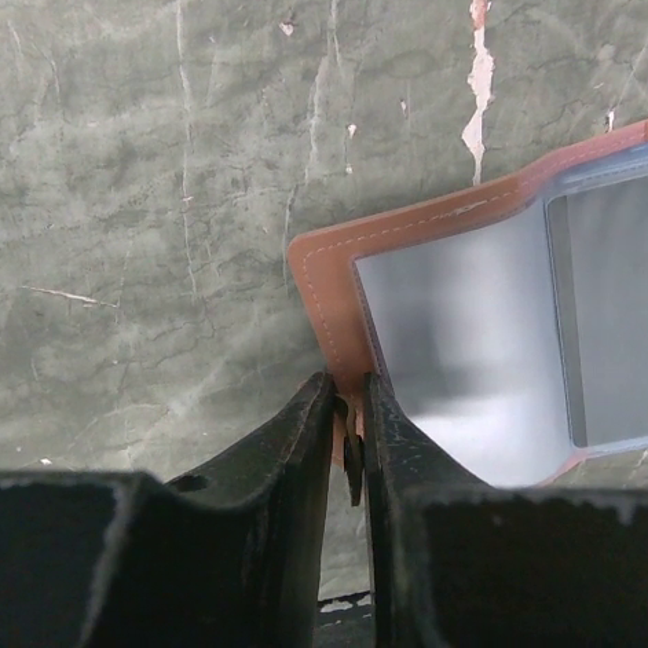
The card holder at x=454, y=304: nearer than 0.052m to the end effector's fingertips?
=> Yes.
